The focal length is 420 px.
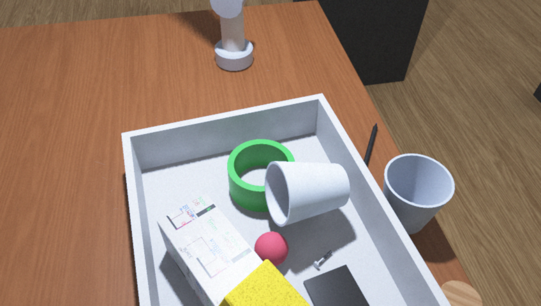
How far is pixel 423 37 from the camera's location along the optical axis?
7.914ft

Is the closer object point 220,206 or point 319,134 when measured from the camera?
point 220,206

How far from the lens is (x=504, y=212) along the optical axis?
1610mm

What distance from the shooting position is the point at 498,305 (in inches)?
53.77

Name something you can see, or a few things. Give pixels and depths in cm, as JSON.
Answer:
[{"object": "ball", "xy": [272, 247], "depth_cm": 50.0}, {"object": "cup", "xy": [304, 190], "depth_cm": 48.2}]

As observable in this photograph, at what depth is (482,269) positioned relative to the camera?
1451 millimetres

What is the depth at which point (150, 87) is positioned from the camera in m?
0.763

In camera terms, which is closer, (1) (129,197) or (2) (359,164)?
(1) (129,197)

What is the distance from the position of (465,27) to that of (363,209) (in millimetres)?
2342

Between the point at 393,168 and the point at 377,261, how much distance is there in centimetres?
12.2

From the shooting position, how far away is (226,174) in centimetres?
62.6

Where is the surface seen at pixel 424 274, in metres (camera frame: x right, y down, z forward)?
(0.164, 0.130, 0.446)

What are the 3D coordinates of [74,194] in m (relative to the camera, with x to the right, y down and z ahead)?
(-0.282, 0.059, 0.602)

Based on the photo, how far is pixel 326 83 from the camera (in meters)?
0.777

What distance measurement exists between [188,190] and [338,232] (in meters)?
0.221

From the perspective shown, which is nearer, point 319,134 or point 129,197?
point 129,197

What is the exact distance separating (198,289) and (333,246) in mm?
184

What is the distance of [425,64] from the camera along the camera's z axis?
7.337 feet
